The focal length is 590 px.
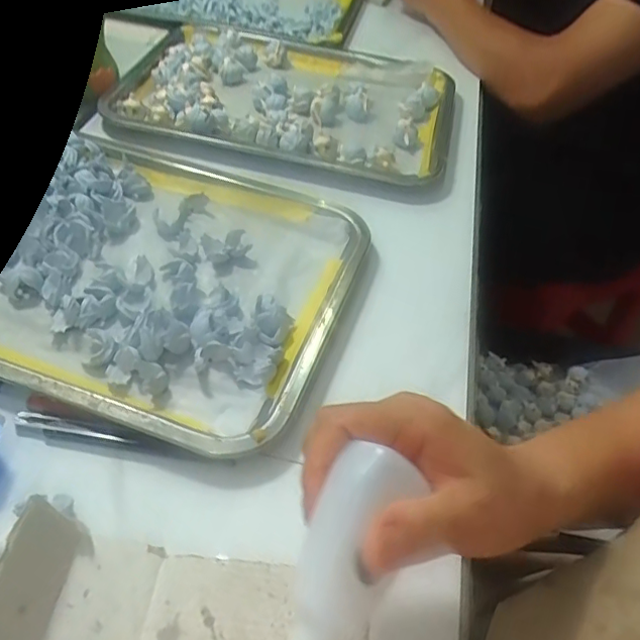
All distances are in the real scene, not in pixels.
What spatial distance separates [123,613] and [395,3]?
89.2cm

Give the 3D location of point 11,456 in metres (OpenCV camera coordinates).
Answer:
(-0.179, 0.080, 0.342)

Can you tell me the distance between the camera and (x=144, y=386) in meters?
0.379

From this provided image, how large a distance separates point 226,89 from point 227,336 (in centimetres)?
36.1

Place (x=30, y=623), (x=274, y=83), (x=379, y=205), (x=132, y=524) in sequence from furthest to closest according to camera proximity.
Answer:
(x=274, y=83) > (x=379, y=205) > (x=132, y=524) > (x=30, y=623)

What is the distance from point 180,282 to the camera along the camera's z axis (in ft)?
1.439

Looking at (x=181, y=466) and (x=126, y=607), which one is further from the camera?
(x=181, y=466)

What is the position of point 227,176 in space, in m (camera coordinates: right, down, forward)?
(-0.085, -0.133, 0.541)

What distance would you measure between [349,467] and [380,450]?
1.3 cm

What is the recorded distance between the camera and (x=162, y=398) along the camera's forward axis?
377 mm

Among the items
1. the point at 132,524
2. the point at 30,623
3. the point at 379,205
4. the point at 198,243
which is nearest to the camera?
the point at 30,623

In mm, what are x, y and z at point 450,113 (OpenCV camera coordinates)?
(148, -234, 666)

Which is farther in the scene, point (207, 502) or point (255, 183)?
point (255, 183)

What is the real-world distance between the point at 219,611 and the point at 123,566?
2.17 inches

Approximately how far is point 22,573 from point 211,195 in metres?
0.346

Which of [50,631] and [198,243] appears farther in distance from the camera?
[198,243]

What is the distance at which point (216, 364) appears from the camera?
393 millimetres

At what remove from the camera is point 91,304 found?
0.417m

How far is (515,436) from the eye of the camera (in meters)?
0.755

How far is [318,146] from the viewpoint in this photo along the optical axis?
573mm

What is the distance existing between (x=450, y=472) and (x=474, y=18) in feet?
2.203

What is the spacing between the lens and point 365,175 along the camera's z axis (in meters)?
0.553

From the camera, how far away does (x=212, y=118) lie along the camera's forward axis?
58.6cm
